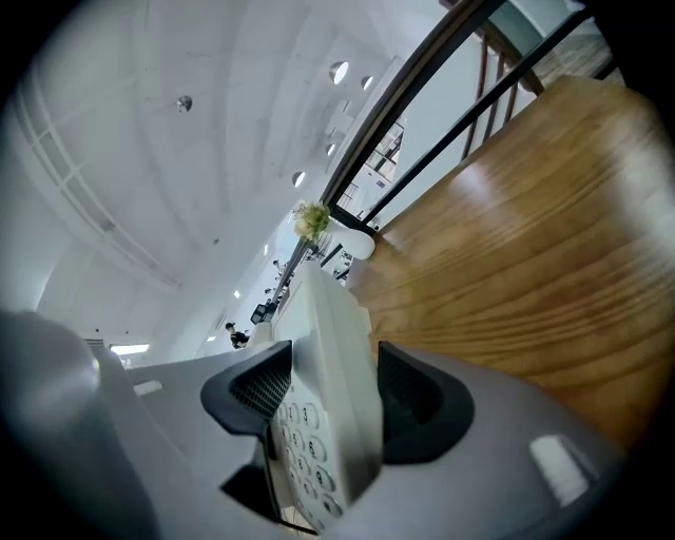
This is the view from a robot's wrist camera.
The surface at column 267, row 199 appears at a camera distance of 4.60 meters.
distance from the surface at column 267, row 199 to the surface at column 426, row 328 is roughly 5.41 meters
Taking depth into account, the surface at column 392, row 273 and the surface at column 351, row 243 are 0.24 meters apart.
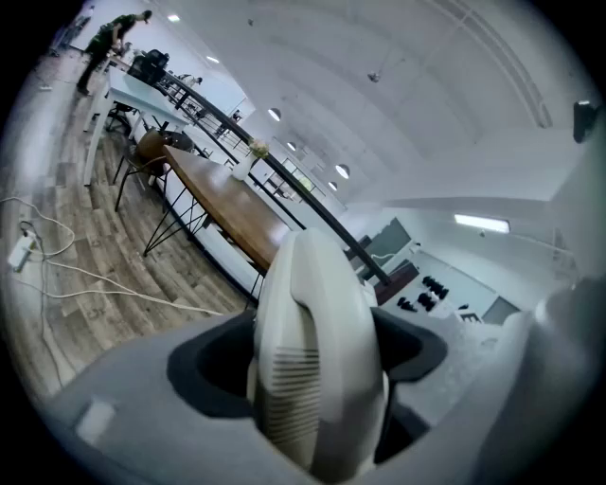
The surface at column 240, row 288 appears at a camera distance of 1.19 meters.
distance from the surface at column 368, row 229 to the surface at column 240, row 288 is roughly 3.45 meters
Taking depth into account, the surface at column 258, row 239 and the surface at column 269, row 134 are 6.50 meters apart.
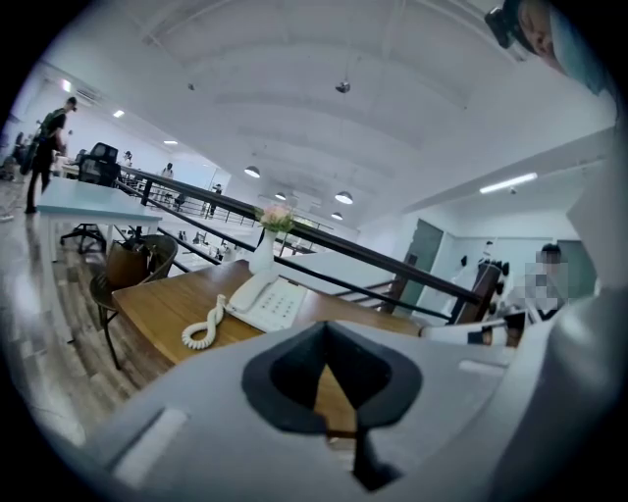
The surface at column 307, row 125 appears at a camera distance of 3.03 meters.
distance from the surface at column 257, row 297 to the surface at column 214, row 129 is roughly 4.95 meters
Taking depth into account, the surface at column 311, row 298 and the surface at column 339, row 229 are 6.02 meters apart.
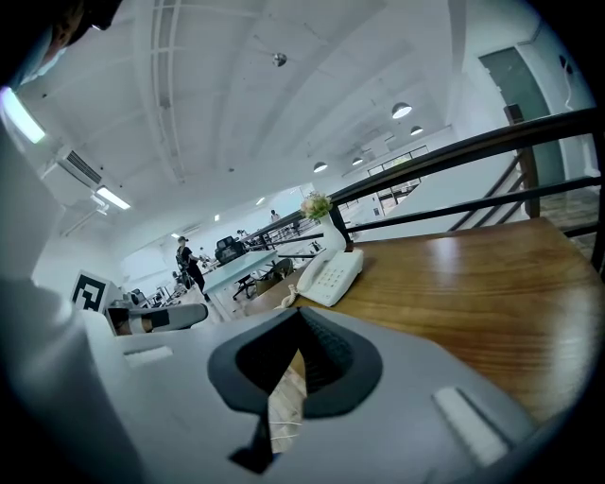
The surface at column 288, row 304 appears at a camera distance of 0.46 meters.
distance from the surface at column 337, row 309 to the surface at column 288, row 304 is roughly 0.17 meters
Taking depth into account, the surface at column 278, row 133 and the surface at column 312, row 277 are 4.59 meters apart.
